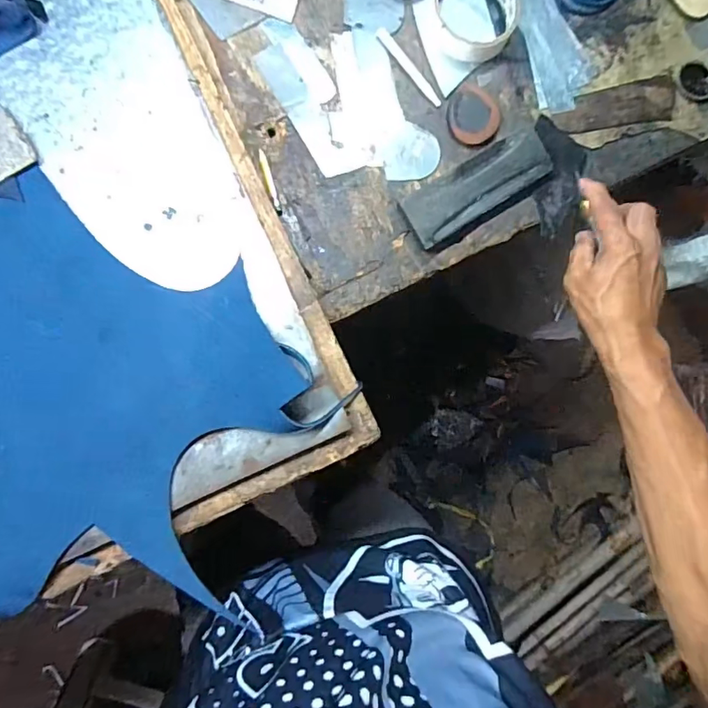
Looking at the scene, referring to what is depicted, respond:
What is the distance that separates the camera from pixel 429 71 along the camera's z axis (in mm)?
494

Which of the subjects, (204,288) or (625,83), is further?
(625,83)

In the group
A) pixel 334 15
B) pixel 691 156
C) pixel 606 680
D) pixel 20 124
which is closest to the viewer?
pixel 20 124

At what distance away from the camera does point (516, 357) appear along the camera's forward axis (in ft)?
4.493

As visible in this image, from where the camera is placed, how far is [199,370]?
0.436 metres

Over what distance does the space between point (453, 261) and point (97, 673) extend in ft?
3.993

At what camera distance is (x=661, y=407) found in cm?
39.1

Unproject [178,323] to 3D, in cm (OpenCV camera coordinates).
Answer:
(-15.1, -2.6, 44.1)

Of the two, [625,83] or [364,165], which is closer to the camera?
[364,165]

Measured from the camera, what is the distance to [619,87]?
1.754 feet

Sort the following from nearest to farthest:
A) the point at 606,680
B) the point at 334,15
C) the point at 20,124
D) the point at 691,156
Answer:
the point at 20,124
the point at 334,15
the point at 691,156
the point at 606,680

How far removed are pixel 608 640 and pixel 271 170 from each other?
1.437 m

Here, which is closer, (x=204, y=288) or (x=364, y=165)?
(x=204, y=288)

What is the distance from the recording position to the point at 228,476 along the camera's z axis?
427 millimetres

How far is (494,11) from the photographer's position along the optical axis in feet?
1.647

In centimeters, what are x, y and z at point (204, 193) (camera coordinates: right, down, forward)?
(-13.0, -14.0, 44.7)

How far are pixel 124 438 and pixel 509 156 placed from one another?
43.3 cm

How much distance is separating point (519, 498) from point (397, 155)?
45.83 inches

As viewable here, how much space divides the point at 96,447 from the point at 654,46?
2.230ft

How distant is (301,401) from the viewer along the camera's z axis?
43.0 cm

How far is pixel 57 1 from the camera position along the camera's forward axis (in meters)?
0.449

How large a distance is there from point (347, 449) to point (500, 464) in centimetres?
105.5

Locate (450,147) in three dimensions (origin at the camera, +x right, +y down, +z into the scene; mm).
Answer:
(93, -199, 492)
